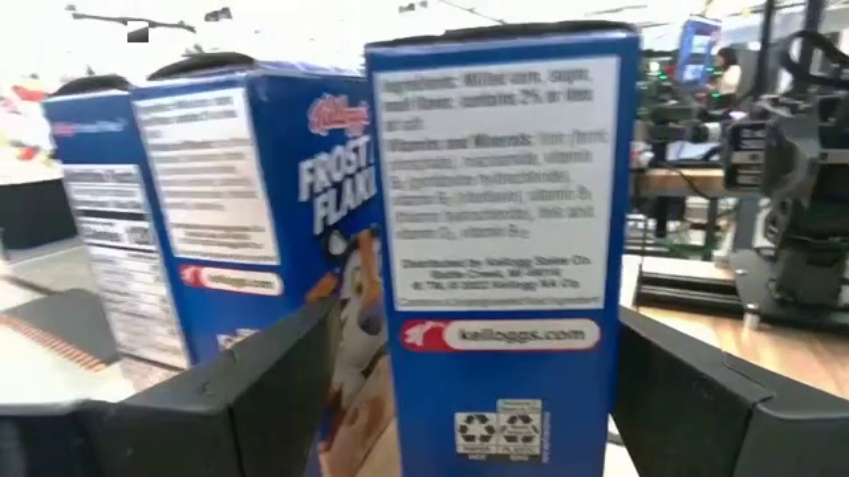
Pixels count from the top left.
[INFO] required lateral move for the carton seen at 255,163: left
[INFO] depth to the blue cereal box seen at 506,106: 7 centimetres
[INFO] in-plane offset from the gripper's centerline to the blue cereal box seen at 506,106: 0 centimetres to the right; 5 centimetres up
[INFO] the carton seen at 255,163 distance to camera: 10 centimetres
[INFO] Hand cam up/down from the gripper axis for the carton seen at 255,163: up
